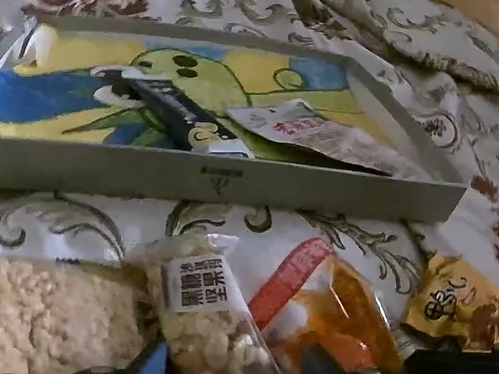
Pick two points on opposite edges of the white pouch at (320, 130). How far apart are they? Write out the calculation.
Physical size ≈ 13.8 cm
Opposite edges: (241, 107), (399, 153)
Apparent size = √((399 − 241)² + (153 − 107)²) = 165 px
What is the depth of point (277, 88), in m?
0.413
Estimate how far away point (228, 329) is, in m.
0.161
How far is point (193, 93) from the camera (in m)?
0.364
